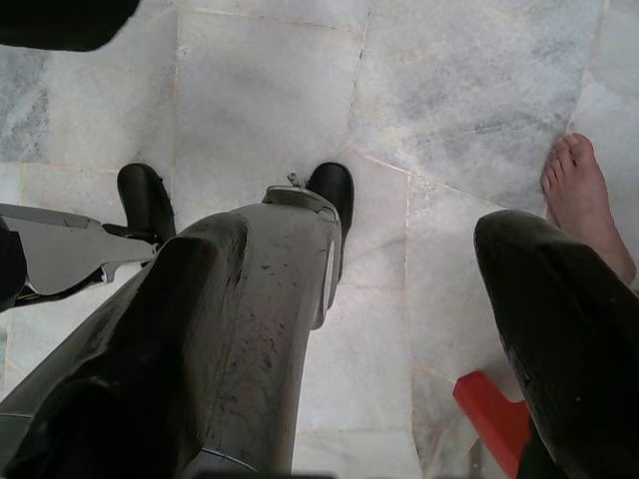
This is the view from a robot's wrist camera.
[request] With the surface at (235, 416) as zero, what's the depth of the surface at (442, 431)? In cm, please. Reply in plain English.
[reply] Compared with the surface at (235, 416), the surface at (442, 431) is farther from the lens by 55.7 cm.
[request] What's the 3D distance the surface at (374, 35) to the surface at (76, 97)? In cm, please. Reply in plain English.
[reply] The real-world distance between the surface at (374, 35) and the surface at (76, 97) is approximately 45.5 cm.
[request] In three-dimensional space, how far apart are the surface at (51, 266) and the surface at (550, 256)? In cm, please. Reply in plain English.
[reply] A straight line from the surface at (51, 266) to the surface at (550, 256) would be 40.9 cm long.
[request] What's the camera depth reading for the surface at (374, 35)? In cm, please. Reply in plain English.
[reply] The distance from the camera to the surface at (374, 35) is 57.9 cm.
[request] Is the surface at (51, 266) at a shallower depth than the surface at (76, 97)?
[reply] yes
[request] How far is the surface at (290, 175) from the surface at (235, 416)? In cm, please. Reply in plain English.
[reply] The surface at (235, 416) lies at a distance from the surface at (290, 175) of about 53.1 cm.
